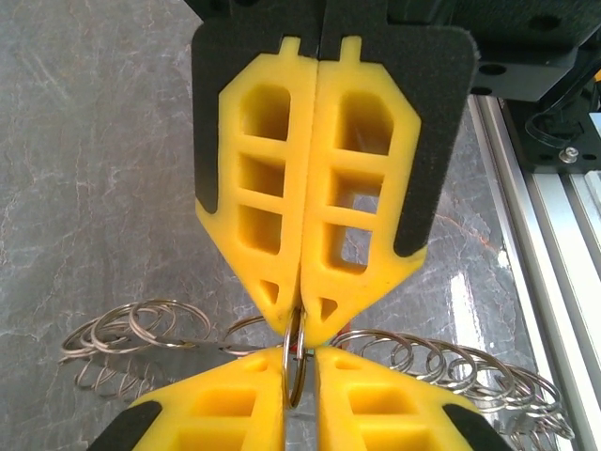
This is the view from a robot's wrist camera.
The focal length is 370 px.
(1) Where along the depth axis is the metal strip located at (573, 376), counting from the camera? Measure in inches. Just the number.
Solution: 9.2
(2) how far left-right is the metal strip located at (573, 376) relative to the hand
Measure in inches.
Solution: 6.8 right
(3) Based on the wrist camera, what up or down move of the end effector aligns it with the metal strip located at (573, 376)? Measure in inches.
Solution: 4.5 down
